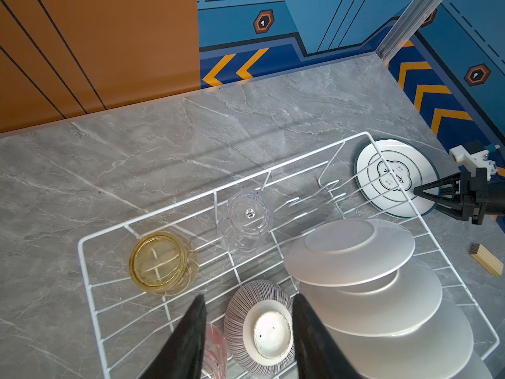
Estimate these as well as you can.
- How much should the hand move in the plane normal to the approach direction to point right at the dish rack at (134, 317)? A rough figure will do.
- 169 mm to the left; 217 mm down
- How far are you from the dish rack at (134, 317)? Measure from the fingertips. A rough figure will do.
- 309 mm
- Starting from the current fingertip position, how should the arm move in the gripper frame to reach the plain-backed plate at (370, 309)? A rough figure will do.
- 142 mm to the right; 144 mm down; 97 mm forward
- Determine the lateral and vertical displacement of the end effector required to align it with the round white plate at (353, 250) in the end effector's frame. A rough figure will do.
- 134 mm to the right; 102 mm down
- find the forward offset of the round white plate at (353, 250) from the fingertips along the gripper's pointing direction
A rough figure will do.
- 144 mm
